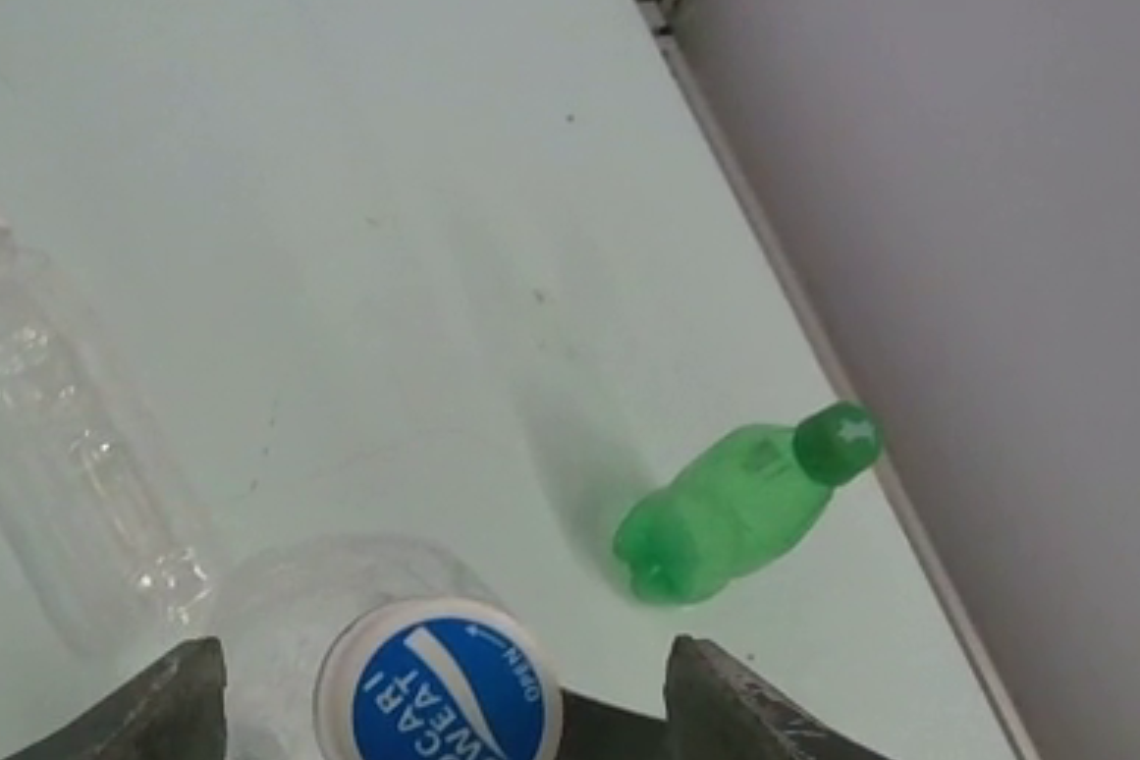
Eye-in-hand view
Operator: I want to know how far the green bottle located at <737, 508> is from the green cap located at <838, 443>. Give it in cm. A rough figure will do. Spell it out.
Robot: six centimetres
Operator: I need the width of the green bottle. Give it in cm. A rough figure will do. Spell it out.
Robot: six centimetres
